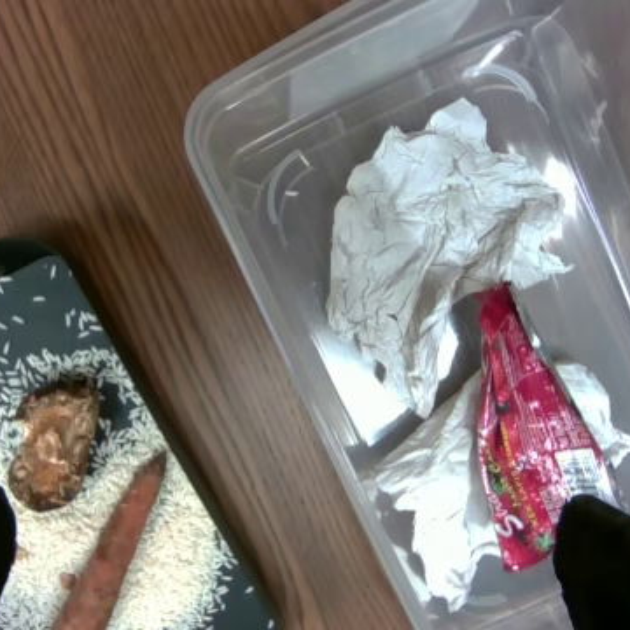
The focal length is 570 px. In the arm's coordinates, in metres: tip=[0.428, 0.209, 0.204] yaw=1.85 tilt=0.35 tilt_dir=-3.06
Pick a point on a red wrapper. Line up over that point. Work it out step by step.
Red wrapper: pixel (543, 466)
Where the gripper would land: (258, 333)
Offset right in the image ≈ 0.135 m
Offset up in the image ≈ -0.059 m
Image right, in the arm's axes = (cos(yaw), sin(yaw)) = (cos(1.85), sin(1.85)) = (-0.276, 0.961)
Image up, in the arm's axes = (-sin(yaw), cos(yaw)) = (-0.961, -0.276)
Move = offset right * image right + offset up * image up = 0.135 * (-0.276, 0.961) + (-0.059) * (-0.961, -0.276) = (0.019, 0.146) m
New position = tip + move = (0.428, 0.209) + (0.019, 0.146) = (0.447, 0.355) m
Length of the move = sqrt(0.019^2 + 0.146^2) = 0.147 m
Lined up to begin with (within 0.02 m)? 0.147 >= 0.02, so no
